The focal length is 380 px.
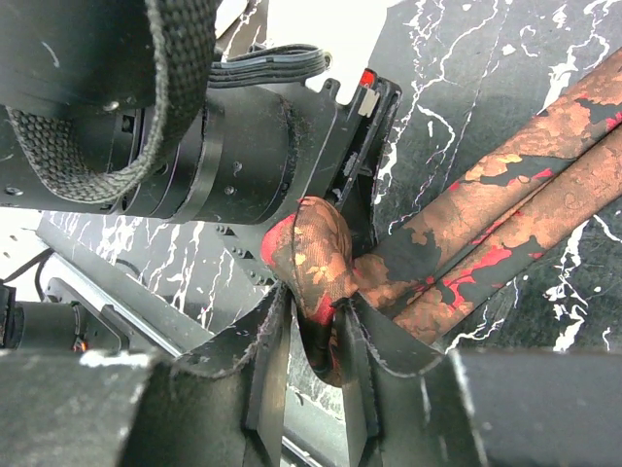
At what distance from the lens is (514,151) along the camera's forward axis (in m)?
0.205

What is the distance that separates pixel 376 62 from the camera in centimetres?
29.0

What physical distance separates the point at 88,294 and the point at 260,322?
1.420ft

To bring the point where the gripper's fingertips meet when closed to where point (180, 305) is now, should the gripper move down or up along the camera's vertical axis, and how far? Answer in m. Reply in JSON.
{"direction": "down", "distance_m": 0.044}

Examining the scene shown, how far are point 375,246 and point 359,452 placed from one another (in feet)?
0.495

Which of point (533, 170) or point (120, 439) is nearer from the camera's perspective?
point (120, 439)

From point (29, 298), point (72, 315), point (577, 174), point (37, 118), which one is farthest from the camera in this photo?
point (29, 298)

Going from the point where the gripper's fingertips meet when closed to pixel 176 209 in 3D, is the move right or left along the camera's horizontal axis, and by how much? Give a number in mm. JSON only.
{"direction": "left", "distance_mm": 45}

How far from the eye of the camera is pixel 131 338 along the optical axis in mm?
381

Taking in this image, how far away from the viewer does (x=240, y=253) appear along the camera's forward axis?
0.574 ft

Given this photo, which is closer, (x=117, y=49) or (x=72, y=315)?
(x=117, y=49)

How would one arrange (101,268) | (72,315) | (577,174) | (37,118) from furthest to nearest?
(101,268)
(72,315)
(577,174)
(37,118)

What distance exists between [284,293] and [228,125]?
0.193 ft

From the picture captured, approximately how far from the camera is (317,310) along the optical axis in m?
0.126

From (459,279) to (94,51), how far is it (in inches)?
7.69

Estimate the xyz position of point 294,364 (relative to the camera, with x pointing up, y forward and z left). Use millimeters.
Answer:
(-90, 270, 14)

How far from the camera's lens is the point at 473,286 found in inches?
8.20

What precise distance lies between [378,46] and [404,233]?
0.161 m

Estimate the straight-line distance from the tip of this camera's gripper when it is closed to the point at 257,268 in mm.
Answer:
31

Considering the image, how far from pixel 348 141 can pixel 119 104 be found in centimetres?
8.1

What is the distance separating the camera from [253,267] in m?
0.171

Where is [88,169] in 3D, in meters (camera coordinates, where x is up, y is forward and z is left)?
(0.019, 0.104, 0.063)

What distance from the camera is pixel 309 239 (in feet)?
0.417

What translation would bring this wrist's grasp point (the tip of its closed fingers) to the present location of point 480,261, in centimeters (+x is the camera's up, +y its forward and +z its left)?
(0.6, 6.0, -9.3)

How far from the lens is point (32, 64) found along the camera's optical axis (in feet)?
0.210

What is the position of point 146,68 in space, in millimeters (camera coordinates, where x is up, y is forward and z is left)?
(33, 73, 33)

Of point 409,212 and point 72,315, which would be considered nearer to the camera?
point 409,212
